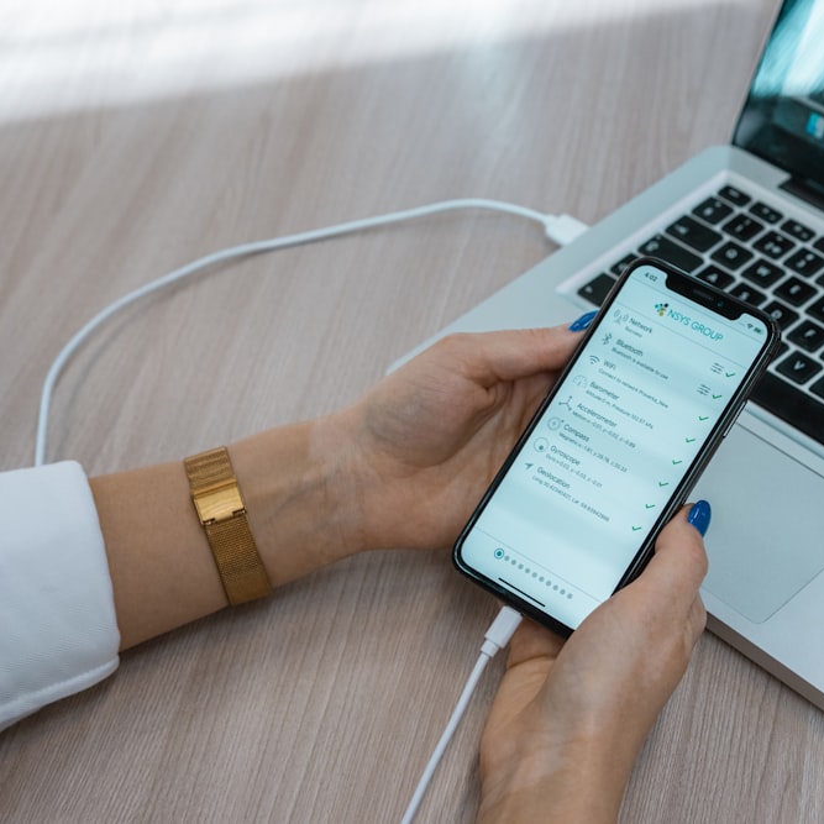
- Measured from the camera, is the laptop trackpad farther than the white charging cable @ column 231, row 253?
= No.
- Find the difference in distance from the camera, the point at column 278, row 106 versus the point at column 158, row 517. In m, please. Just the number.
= 0.215
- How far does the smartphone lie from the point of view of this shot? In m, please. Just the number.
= 0.651
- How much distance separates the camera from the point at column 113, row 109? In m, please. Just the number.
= 0.877
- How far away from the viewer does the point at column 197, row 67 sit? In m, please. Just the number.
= 0.902
